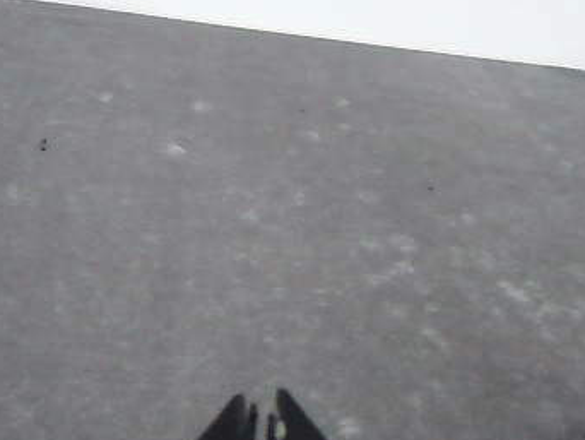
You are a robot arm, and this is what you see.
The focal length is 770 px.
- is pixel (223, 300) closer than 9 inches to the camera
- no
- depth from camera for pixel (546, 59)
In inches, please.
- Pixel (546, 59) sits about 30.4 inches away.
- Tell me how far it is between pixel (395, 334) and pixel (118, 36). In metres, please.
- Looks like 0.402 metres.
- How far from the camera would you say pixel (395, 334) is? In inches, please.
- Depth: 14.0 inches.
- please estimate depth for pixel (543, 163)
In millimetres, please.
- Looks like 561 millimetres.
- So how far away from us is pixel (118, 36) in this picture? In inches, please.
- Estimated at 25.4 inches.
